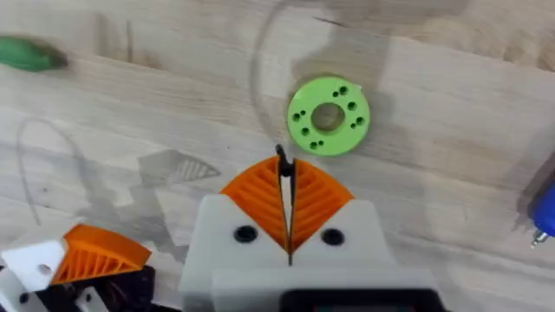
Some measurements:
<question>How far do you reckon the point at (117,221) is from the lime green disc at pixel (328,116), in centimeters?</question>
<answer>about 32.5 cm</answer>
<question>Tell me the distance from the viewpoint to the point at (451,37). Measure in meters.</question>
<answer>about 0.326 m</answer>
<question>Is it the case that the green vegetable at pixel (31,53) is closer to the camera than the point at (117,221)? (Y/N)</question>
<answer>Y</answer>
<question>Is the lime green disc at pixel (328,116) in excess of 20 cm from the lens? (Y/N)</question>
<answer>Y</answer>
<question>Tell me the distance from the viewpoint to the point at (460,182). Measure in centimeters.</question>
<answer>about 37.6 cm</answer>
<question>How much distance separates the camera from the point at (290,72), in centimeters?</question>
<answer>about 35.3 cm</answer>
